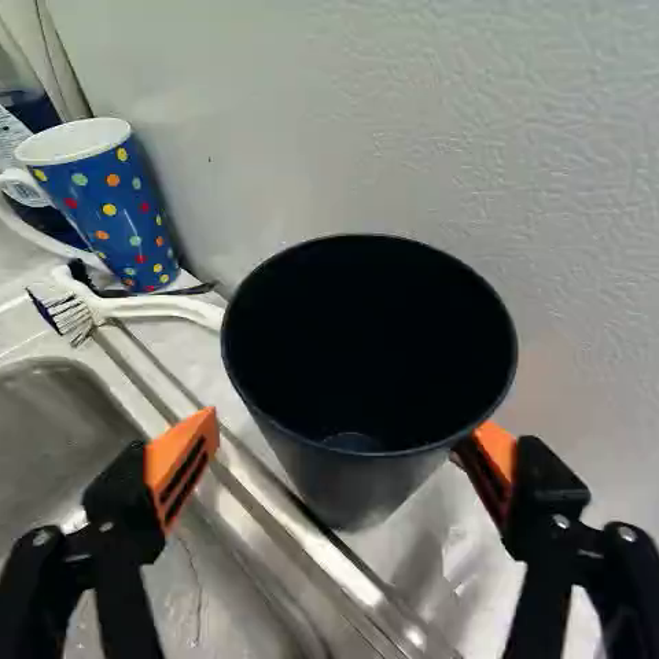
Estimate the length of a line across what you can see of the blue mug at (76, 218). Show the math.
Physical size ≈ 12.5 cm
Edge pixels: (27, 238), (152, 189)
Size in the image = √((152 − 27)² + (238 − 189)²) = 134 px
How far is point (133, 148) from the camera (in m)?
0.27
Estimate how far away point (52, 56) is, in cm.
28.7
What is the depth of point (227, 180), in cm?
23.1
